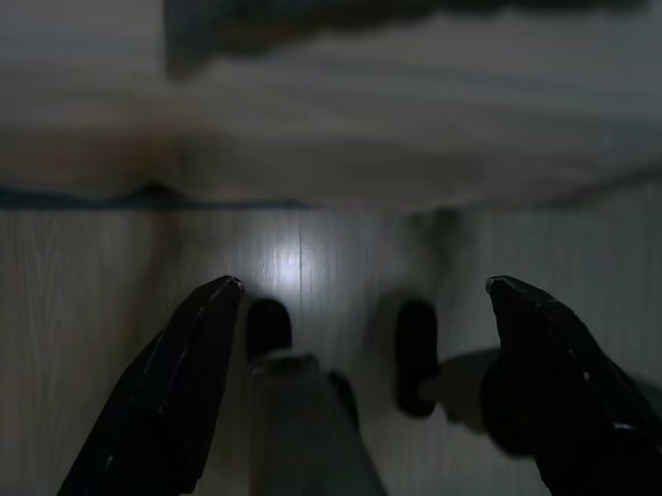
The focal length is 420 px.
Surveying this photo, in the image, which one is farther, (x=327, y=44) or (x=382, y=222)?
(x=382, y=222)

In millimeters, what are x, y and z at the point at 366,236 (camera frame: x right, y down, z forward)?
(51, -16, 654)

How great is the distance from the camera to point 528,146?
11.36 inches

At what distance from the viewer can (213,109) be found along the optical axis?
0.766ft

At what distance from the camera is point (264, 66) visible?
0.228 metres

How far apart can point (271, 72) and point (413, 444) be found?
24.13 inches

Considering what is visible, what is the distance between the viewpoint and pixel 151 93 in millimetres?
221

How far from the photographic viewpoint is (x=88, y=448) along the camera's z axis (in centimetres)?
6.3

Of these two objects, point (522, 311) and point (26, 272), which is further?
point (26, 272)

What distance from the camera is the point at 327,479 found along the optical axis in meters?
0.189

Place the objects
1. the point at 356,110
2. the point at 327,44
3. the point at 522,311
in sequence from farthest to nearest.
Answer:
the point at 356,110, the point at 327,44, the point at 522,311

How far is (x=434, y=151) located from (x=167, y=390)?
0.815ft

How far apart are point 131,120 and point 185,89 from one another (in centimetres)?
3.5

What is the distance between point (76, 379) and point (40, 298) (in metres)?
0.124

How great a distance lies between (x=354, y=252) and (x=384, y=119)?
0.402 meters

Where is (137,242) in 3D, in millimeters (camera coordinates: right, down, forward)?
(-278, -6, 596)

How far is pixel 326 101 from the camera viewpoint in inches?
9.66

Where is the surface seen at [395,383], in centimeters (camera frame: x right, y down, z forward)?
(9.7, 21.5, 65.7)

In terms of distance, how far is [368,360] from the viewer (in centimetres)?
65.4

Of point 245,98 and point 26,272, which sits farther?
point 26,272

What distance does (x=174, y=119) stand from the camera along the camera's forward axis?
0.233m

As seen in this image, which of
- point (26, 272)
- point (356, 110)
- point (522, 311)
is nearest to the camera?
point (522, 311)

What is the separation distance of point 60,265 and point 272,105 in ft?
1.632
